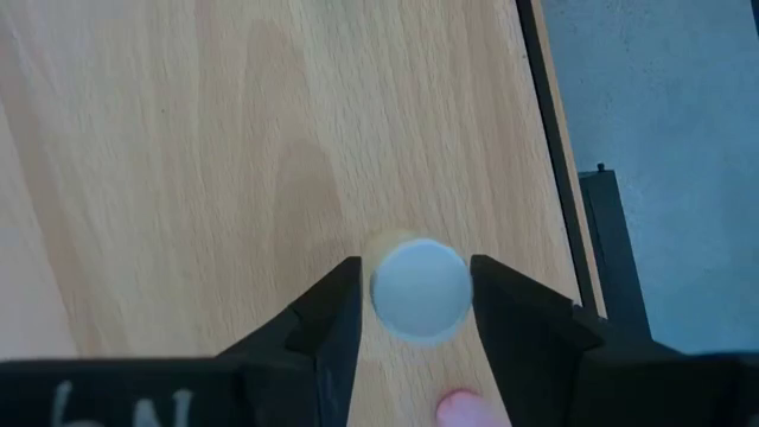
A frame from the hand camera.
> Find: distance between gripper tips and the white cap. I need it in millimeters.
14 mm, roughly.
